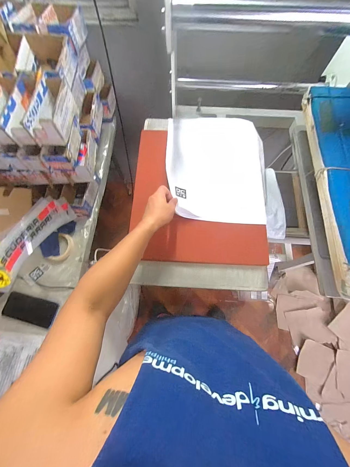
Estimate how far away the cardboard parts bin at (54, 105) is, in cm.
55.3
